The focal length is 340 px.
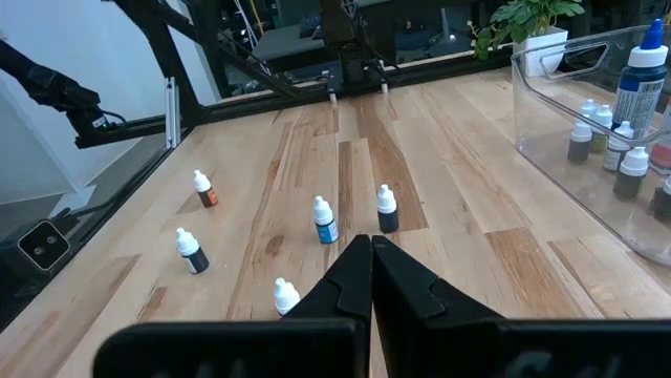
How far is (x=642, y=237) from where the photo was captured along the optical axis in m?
0.266

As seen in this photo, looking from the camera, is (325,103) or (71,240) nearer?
(71,240)

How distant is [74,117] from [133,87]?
7.482 ft

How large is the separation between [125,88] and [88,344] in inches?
110.95

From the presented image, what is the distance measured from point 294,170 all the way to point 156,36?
409 millimetres

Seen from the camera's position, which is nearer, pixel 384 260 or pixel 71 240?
pixel 384 260

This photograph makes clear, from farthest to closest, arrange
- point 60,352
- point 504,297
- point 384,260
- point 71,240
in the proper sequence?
point 71,240 → point 60,352 → point 504,297 → point 384,260

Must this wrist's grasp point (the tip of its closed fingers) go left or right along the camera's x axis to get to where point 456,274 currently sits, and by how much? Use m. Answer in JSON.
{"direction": "right", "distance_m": 0.086}

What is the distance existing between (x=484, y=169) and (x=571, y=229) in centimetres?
12.0

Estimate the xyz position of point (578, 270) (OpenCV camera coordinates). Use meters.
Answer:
(0.181, 0.060, 0.253)

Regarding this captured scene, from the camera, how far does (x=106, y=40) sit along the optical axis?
2432 mm

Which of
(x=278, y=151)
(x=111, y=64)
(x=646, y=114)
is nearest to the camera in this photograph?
(x=646, y=114)

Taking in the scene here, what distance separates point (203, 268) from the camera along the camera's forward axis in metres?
0.335

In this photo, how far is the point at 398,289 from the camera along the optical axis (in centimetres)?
7.1

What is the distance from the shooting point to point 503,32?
0.631m

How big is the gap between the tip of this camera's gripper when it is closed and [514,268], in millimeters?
208

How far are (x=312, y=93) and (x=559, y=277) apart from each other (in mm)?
581

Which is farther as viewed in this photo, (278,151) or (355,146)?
(278,151)

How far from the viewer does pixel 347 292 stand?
6.8 centimetres

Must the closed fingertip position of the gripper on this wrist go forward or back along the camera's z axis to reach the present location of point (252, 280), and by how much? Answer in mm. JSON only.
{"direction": "forward", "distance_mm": 202}

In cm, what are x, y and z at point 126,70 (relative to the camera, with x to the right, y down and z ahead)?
(-158.2, -90.4, 258.0)

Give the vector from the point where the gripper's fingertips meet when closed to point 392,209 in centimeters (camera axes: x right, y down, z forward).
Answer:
(4.3, -0.1, 21.0)

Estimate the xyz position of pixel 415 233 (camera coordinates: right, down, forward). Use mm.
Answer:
(76, 41, 323)

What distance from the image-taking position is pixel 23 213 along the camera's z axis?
232.2cm

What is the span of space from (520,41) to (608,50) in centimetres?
20.5

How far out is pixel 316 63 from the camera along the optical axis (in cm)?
97.0

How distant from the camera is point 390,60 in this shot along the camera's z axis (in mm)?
791
